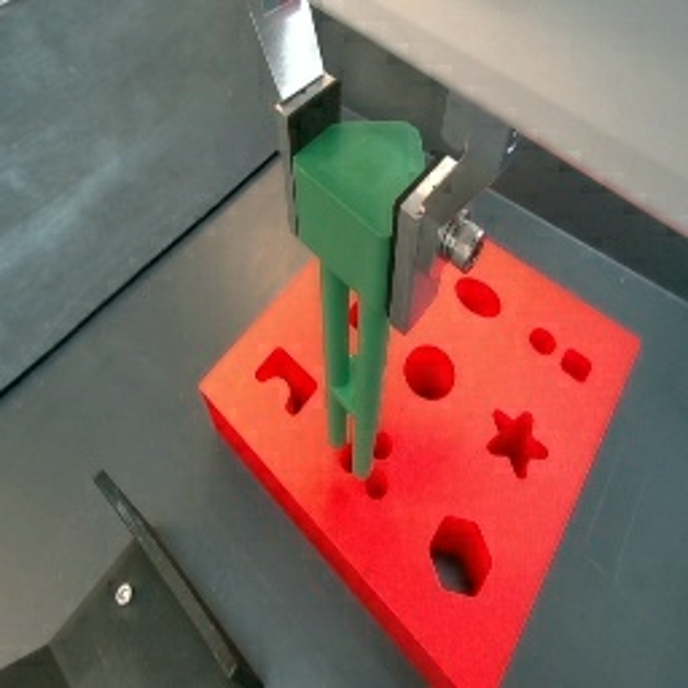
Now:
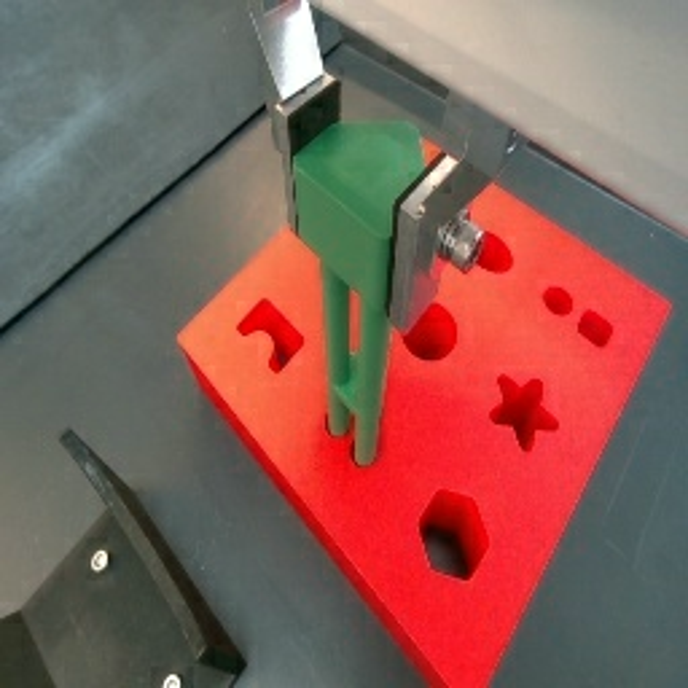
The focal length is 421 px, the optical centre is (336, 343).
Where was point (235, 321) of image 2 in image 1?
[253, 368]
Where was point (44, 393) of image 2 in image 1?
[64, 438]
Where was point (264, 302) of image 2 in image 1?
[279, 350]
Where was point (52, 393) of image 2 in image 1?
[72, 437]
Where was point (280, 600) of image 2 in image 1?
[299, 627]
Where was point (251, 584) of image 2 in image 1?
[271, 613]
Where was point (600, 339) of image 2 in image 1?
[581, 375]
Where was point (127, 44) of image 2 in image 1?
[141, 108]
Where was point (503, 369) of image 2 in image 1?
[497, 405]
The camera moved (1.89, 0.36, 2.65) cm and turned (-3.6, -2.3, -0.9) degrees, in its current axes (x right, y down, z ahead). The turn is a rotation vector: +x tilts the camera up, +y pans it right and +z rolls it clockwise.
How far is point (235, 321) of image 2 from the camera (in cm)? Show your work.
Match in image 1: (253, 368)
Lens distortion: small
Corrected for the turn = (253, 368) rotated by (3.6, 2.3, 0.9) degrees = (270, 340)
Parallax in x = 270 − 235 = 35 px
Pixels from centre = 270 − 336 = -66 px
Depth = (focal length × move right − pixels from centre × move ahead) / parallax = (421 × 1.89 − (-66) × 2.65) / 35 = (795.69 − (-174.9)) / 35 = 970.59 / 35 = 27.7 cm
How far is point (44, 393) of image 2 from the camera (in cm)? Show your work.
Match in image 1: (64, 438)
Lens distortion: small, but non-square pixels can throw off triangulation
Depth ≈ 32.3 cm
